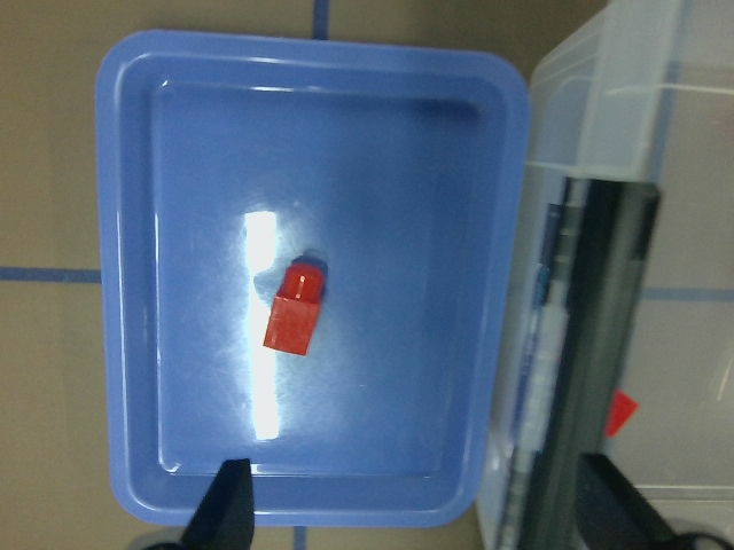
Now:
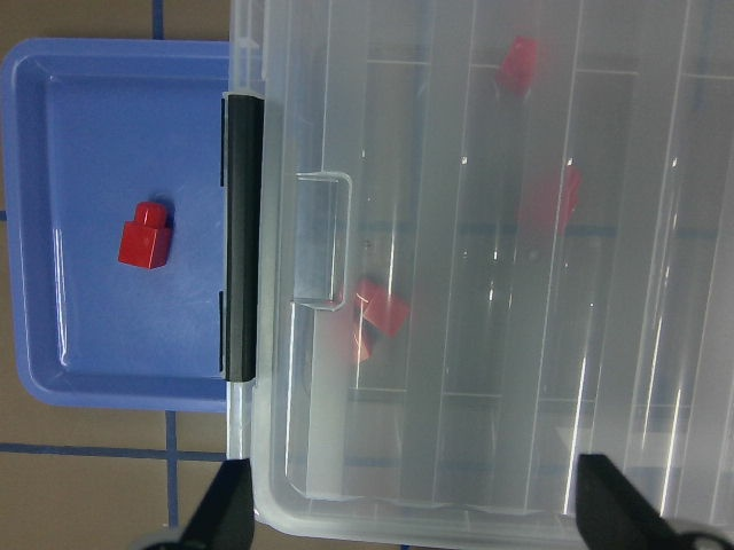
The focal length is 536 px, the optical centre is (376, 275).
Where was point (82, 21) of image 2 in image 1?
[210, 3]
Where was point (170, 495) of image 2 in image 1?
out of view
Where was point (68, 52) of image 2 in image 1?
[196, 50]
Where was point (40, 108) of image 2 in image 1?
[143, 128]
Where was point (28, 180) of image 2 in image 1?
[127, 232]
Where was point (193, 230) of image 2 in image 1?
[352, 298]
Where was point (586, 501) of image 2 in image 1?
on the gripper
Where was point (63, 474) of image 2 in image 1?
out of view
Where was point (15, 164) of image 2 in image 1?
[111, 211]
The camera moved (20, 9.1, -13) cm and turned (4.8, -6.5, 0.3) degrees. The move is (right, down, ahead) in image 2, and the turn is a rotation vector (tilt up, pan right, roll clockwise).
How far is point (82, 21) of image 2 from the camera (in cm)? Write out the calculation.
In image 1: (210, 3)
Lens distortion: small
Corrected for the turn = (210, 3) rotated by (-4.8, 6.5, -0.3) degrees = (278, 64)
Shift in x = 278 - 82 = 196 px
Pixels from centre = 278 - 376 = -98 px
Depth = (focal length × move right - pixels from centre × move ahead) / shift = (536 × 20 - (-98) × (-13)) / 196 = (10720 - 1274) / 196 = 9446 / 196 = 48.2 cm
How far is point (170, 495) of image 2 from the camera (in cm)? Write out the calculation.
In image 1: out of view, so can't triangulate
Depth by eye ≈ 56.6 cm
